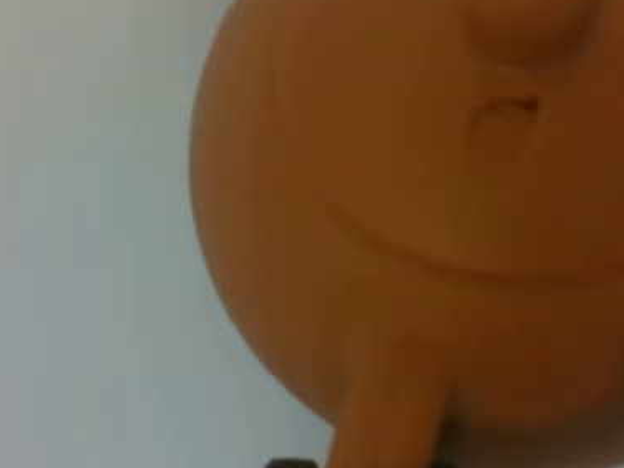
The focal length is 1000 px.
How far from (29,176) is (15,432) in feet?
0.275

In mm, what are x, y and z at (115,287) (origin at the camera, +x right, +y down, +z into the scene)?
(-67, 18, 345)

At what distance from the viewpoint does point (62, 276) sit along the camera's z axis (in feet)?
1.111

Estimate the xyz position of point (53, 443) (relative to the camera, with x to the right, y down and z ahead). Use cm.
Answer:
(-8.5, 7.0, 33.8)

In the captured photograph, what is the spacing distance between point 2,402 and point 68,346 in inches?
1.07

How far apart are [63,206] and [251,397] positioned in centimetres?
9.4

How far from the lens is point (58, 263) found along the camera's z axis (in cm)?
33.8

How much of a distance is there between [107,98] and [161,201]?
0.128ft

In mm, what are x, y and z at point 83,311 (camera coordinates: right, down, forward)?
(-76, 26, 341)

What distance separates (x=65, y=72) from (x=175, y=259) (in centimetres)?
7.3

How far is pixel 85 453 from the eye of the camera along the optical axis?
13.42 inches

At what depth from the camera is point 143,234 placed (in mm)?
349

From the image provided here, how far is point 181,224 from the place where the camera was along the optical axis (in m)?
0.354

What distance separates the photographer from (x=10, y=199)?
0.334 meters

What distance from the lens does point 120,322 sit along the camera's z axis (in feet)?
1.132

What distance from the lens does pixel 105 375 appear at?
1.125 feet

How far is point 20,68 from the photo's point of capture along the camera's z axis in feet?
1.102

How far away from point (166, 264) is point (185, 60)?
0.072 m
